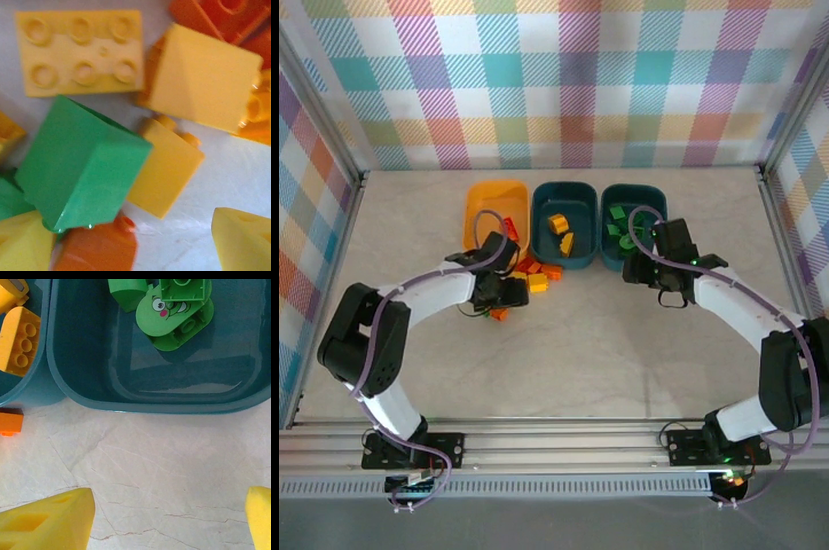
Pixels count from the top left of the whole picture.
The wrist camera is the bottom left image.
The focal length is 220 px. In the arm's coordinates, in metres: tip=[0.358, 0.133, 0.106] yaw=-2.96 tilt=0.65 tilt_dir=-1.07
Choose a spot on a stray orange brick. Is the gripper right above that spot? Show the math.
Stray orange brick: at (4, 423)
Going straight down, the gripper lands at: (195, 474)
Offset right in the picture ≈ -0.181 m
Offset up in the picture ≈ 0.048 m
Picture right, in the arm's axes = (cos(yaw), sin(yaw)) = (cos(-2.96), sin(-2.96)) = (-0.984, -0.181)
Picture up, in the arm's axes = (-sin(yaw), cos(yaw)) = (0.181, -0.984)
Move = offset right × picture right + offset up × picture up = -0.181 × (-0.984, -0.181) + 0.048 × (0.181, -0.984) = (0.187, -0.014) m
New position = tip + move = (0.358, 0.133) + (0.187, -0.014) = (0.545, 0.119) m
Length of the move = √(0.187² + (-0.014)²) = 0.188 m
Lined up (within 0.02 m)? 0.188 ≥ 0.02, so no
